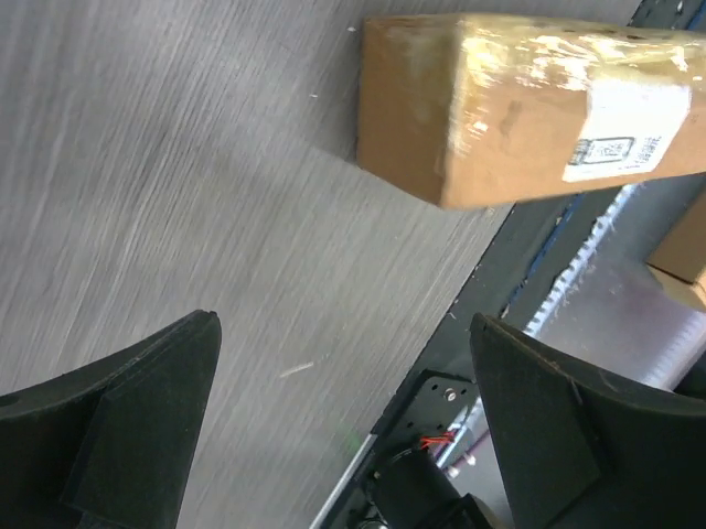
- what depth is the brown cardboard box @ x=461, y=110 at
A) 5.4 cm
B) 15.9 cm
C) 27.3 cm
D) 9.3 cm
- B)
